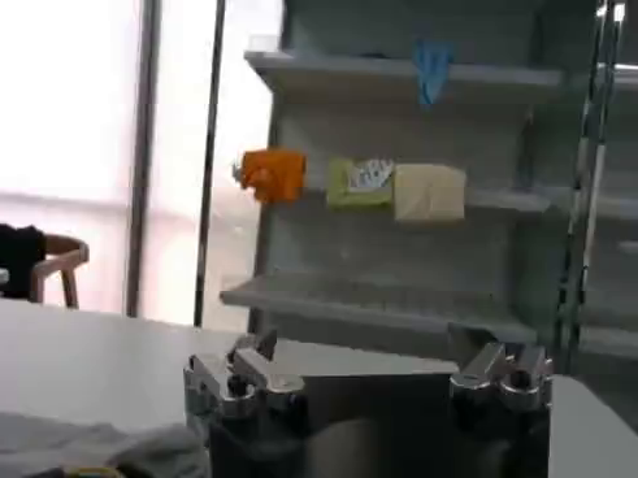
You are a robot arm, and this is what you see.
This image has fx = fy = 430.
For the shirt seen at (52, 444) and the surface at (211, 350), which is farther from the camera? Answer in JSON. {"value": "surface at (211, 350)"}
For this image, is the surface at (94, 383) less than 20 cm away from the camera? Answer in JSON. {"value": false}
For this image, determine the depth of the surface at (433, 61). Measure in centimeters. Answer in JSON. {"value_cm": 115.7}
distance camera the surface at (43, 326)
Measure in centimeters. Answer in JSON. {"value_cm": 68.9}
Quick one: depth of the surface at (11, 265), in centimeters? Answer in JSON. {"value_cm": 189.0}
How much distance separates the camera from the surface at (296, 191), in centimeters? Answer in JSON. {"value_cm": 122.8}
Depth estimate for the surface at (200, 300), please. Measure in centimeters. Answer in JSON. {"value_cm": 120.4}
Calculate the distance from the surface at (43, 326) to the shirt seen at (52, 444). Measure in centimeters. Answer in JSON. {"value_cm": 39.3}
